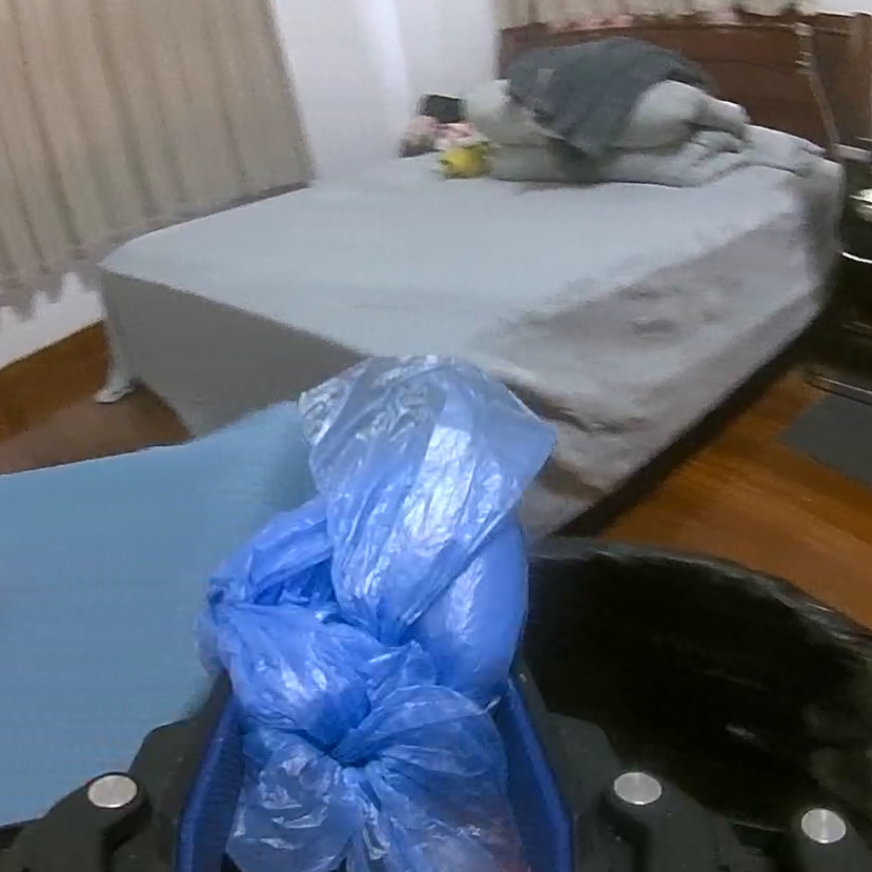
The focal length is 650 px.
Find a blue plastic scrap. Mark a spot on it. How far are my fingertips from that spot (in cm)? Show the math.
Where the fingertips would meet: at (380, 678), depth: about 12.9 cm
Blue plastic scrap: at (363, 627), depth: about 10.5 cm
Forward = object depth - fingertip depth = 10.5 - 12.9 = -2.4 cm
Right of the fingertips: about -0.3 cm
Down from the fingertips: about -1.6 cm
Straight-line distance = sqrt(forward^2 + right^2 + down^2) = sqrt((-2.4)^2 + (-0.3)^2 + (-1.6)^2) = 2.9 cm
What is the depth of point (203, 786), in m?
0.08
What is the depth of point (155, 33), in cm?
195.7
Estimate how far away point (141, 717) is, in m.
0.30
